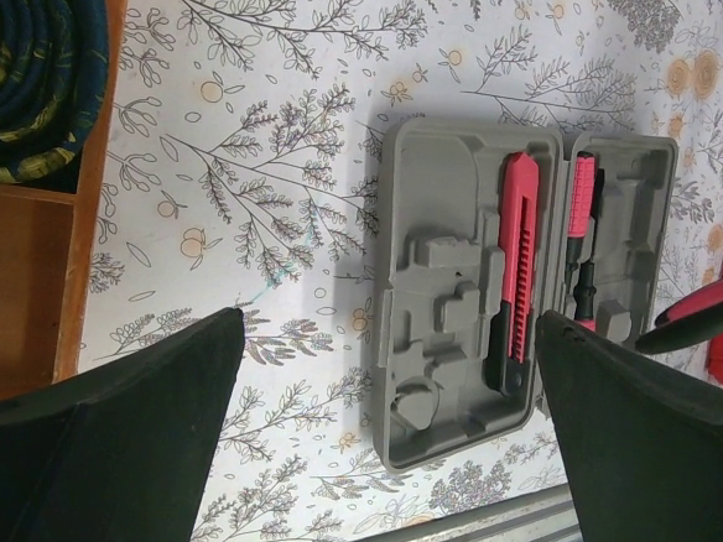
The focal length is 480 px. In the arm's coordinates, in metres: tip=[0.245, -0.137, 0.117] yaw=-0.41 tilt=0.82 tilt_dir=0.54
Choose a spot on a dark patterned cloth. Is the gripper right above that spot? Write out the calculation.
Dark patterned cloth: at (53, 15)
Going straight down, the gripper lands at: (272, 251)
Gap right in the image ≈ -0.076 m
Gap up in the image ≈ 0.089 m
Image right, in the arm's axes = (cos(yaw), sin(yaw)) = (cos(-0.41), sin(-0.41)) = (0.917, -0.399)
Image up, in the arm's axes = (-sin(yaw), cos(yaw)) = (0.399, 0.917)
Move = gap right * image right + gap up * image up = -0.076 * (0.917, -0.399) + 0.089 * (0.399, 0.917) = (-0.034, 0.112) m
Target = tip + move = (0.245, -0.137) + (-0.034, 0.112) = (0.211, -0.025) m
Length of the move = sqrt((-0.034)^2 + 0.112^2) = 0.117 m
Lined up (within 0.02 m)? 0.117 >= 0.02, so no
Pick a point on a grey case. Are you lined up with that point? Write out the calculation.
Grey case: at (438, 275)
Going straight down, the gripper lands at: (272, 251)
Gap right in the image ≈ 0.094 m
Gap up in the image ≈ -0.023 m
Image right, in the arm's axes = (cos(yaw), sin(yaw)) = (cos(-0.41), sin(-0.41)) = (0.917, -0.399)
Image up, in the arm's axes = (-sin(yaw), cos(yaw)) = (0.399, 0.917)
Move = gap right * image right + gap up * image up = 0.094 * (0.917, -0.399) + (-0.023) * (0.399, 0.917) = (0.077, -0.059) m
Target = tip + move = (0.245, -0.137) + (0.077, -0.059) = (0.322, -0.196) m
Length of the move = sqrt(0.077^2 + (-0.059)^2) = 0.097 m
Lined up (within 0.02 m)? 0.097 >= 0.02, so no
